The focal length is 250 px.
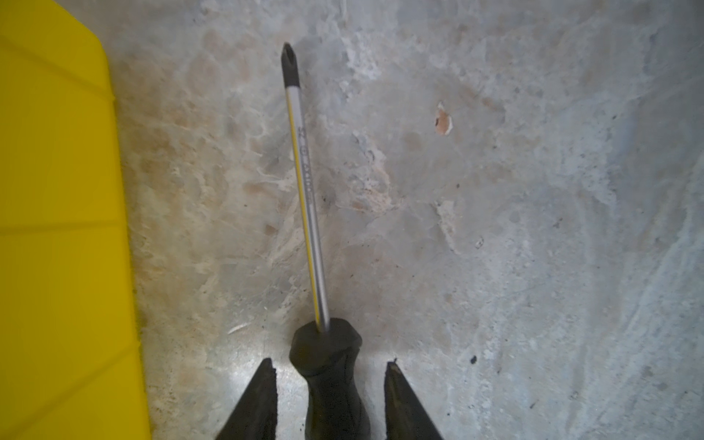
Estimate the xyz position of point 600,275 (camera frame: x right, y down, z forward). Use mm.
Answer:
(127, 19, 121)

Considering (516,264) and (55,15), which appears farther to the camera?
(516,264)

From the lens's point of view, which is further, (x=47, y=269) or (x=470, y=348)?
(x=470, y=348)

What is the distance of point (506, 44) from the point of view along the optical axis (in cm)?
10.5

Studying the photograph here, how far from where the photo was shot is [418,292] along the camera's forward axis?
0.375ft

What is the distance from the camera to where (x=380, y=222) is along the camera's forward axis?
0.109m

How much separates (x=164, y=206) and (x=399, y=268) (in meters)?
0.103

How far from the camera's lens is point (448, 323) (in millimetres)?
117

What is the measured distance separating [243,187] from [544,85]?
13.7cm

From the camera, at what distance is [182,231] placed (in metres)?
0.103

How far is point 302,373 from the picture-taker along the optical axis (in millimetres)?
92

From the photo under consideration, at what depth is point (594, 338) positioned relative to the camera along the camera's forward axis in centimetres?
12.5

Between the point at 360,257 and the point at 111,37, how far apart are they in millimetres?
125

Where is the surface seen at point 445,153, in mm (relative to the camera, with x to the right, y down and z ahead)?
(46, -33, 108)

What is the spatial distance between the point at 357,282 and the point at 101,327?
95mm

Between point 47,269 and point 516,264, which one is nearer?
point 47,269

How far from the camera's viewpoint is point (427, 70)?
0.103 m

